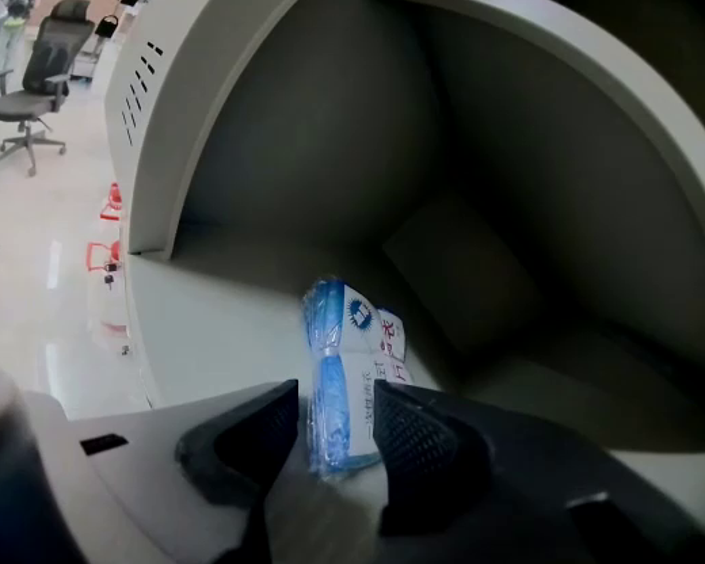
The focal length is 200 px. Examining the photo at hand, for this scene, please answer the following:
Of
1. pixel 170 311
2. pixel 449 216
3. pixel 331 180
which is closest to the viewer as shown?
pixel 170 311

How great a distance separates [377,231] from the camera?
0.342 meters

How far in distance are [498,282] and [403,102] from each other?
321mm

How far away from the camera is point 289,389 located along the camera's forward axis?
0.087 meters

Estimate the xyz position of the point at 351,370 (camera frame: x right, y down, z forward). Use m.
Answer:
(0.000, 0.050, 0.110)

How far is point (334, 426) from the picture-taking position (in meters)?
0.091

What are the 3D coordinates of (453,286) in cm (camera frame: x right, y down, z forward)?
(18.8, 0.9, 36.3)

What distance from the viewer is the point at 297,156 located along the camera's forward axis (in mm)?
131

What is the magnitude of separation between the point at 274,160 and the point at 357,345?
0.444 ft

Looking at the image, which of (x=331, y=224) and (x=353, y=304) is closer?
(x=353, y=304)

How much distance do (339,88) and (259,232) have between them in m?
0.133

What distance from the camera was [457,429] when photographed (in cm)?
4.8

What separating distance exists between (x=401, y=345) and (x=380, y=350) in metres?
0.026

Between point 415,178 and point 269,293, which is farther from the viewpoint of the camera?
point 415,178

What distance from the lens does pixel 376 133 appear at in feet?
0.505

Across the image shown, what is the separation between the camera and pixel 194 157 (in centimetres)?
6.5

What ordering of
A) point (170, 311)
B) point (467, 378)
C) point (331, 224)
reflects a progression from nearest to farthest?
point (170, 311) → point (331, 224) → point (467, 378)

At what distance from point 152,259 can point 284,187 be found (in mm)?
108

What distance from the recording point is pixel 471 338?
0.354 metres

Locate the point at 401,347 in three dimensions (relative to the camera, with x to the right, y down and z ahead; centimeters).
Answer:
(3.7, 4.9, 14.7)

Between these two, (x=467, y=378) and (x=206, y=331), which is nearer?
(x=206, y=331)

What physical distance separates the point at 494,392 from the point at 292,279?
0.281 meters

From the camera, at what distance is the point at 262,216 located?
0.161 metres
